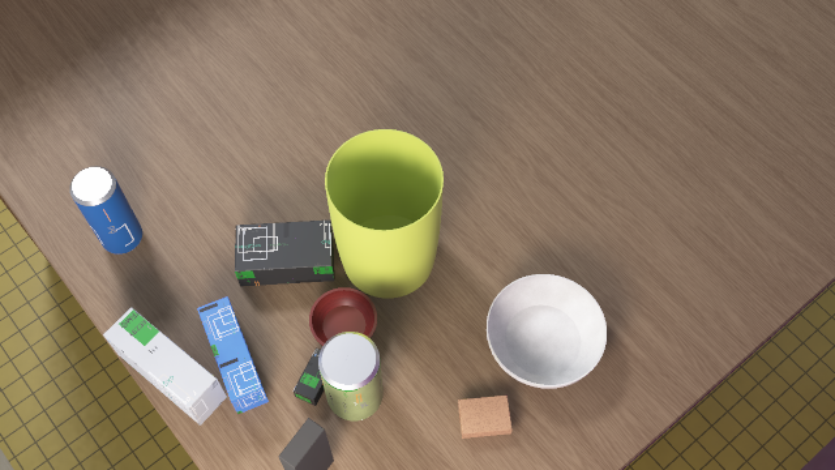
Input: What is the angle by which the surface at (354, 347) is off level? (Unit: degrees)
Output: 0
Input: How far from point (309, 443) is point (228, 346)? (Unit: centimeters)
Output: 18.8
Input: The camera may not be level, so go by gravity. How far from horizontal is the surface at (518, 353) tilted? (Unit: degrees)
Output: 1
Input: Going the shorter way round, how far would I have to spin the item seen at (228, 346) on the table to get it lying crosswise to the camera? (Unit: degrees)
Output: 66
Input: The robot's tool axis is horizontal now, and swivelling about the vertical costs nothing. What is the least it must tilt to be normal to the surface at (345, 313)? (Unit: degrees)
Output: 90
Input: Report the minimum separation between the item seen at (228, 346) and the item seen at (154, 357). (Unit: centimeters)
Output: 0.5
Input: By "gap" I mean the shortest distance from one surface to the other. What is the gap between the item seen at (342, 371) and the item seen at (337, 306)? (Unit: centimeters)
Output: 1.4
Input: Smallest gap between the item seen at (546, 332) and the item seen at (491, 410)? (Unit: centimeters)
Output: 2.1
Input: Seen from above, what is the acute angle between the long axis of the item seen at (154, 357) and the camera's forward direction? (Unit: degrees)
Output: 51
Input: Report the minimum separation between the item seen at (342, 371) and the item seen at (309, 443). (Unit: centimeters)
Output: 4.4
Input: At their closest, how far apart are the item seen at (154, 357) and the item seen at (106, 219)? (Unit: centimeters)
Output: 10.6
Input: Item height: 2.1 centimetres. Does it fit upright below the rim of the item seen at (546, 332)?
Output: yes
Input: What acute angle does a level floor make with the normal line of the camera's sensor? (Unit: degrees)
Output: 63
